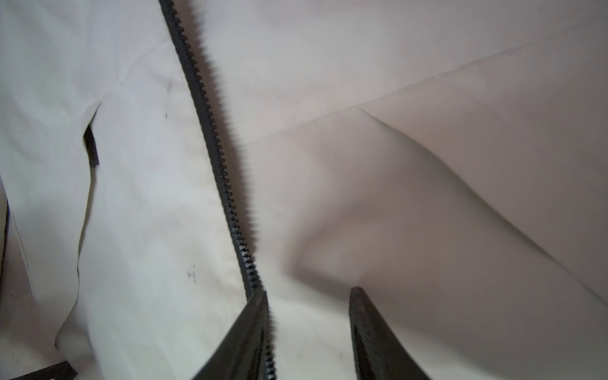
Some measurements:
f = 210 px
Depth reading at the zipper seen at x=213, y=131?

It's about 12.0 cm away.

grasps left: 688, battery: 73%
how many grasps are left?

688 grasps

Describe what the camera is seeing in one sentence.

A close view of pale, creased fabric-like material with a dark toothed strip running down it and two dark gripper fingertips at the bottom edge.

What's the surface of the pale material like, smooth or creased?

Creased, with folds

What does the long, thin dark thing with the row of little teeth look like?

It looks like a zipper.

